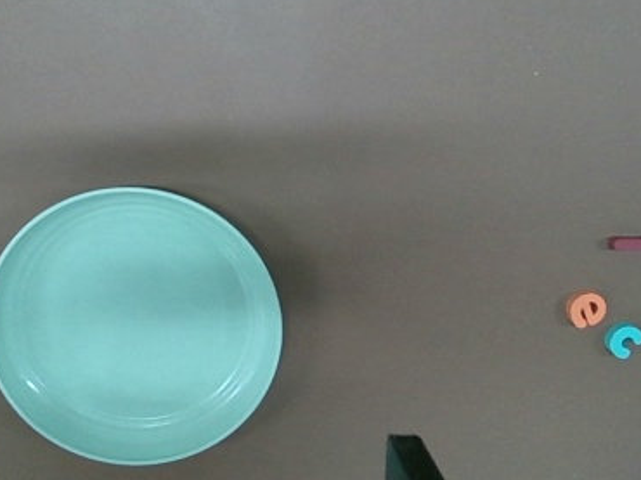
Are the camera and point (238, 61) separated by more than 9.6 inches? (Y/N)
Y
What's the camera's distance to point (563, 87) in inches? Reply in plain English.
18.0 inches or so.
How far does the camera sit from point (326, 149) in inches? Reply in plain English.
About 17.5 inches from the camera.
